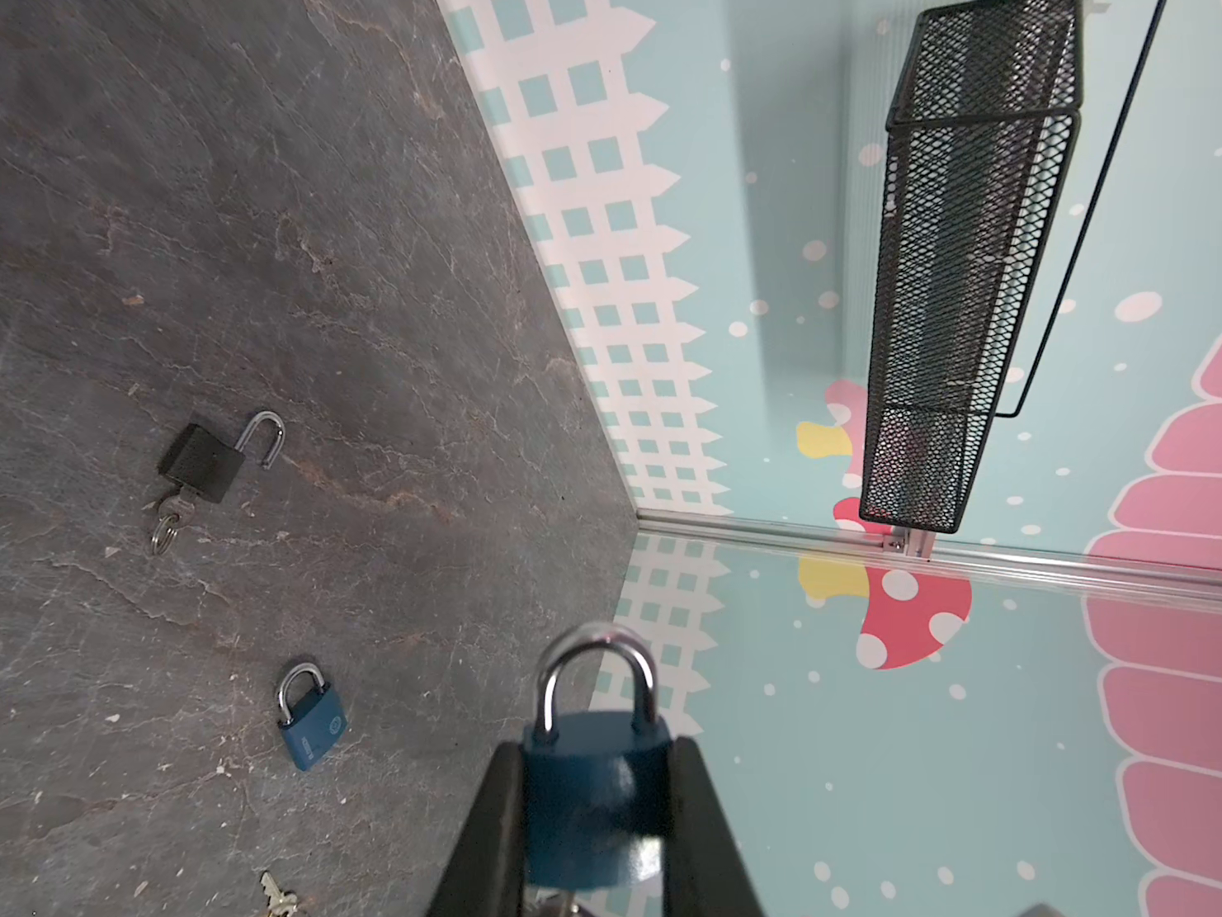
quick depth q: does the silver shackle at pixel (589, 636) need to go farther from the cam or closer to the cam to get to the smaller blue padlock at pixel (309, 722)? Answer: farther
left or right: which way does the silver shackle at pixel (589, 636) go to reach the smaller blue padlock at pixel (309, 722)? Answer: left
